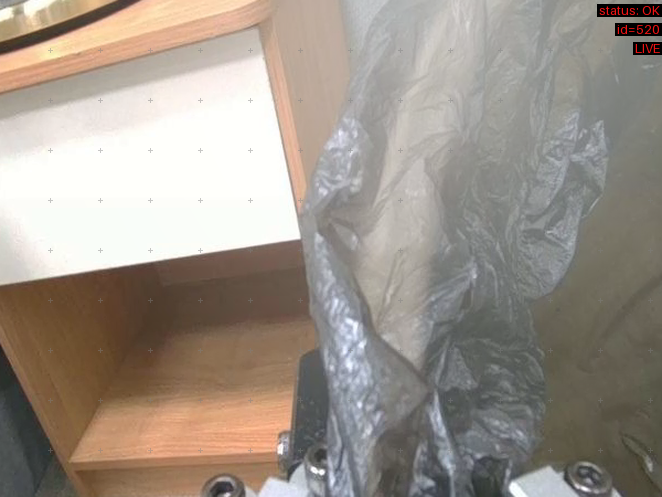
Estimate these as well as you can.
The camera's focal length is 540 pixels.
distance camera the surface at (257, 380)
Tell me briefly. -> Maybe 65.6 centimeters.
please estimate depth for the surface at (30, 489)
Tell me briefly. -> The camera is 66.4 centimeters from the surface at (30, 489).
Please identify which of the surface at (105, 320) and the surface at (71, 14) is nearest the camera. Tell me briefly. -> The surface at (71, 14) is closer.
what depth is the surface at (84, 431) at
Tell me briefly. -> Close to 65.2 centimeters.
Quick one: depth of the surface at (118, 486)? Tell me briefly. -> That's 64.2 centimeters.
